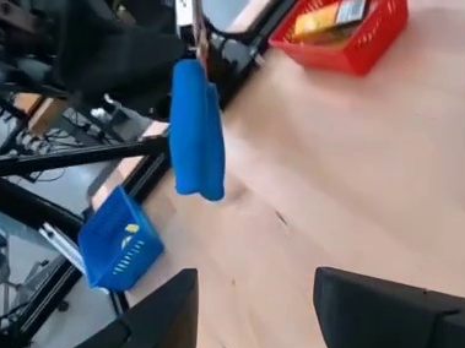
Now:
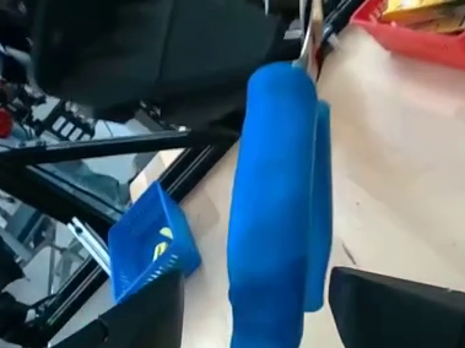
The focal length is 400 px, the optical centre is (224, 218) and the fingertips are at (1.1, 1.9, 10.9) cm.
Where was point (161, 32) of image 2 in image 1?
[126, 48]
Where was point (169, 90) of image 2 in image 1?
[131, 78]
